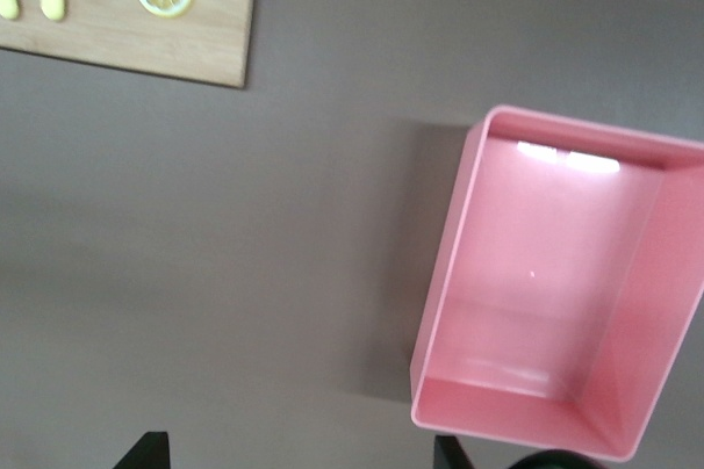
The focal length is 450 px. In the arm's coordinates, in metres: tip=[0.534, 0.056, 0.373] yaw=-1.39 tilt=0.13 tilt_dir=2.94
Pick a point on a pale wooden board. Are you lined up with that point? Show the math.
Pale wooden board: at (199, 45)
Where the gripper would land: (338, 255)
Offset right in the picture ≈ -0.140 m
Offset up in the picture ≈ 0.225 m
Picture right, in the arm's axes = (cos(yaw), sin(yaw)) = (cos(-1.39), sin(-1.39)) = (0.180, -0.984)
Picture up, in the arm's axes = (-sin(yaw), cos(yaw)) = (0.984, 0.180)
Move = offset right × picture right + offset up × picture up = -0.140 × (0.180, -0.984) + 0.225 × (0.984, 0.180) = (0.196, 0.178) m
Target = tip + move = (0.534, 0.056) + (0.196, 0.178) = (0.730, 0.234) m
Distance to move = √(0.196² + 0.178²) = 0.265 m
Lined up (within 0.02 m)? 0.265 ≥ 0.02, so no
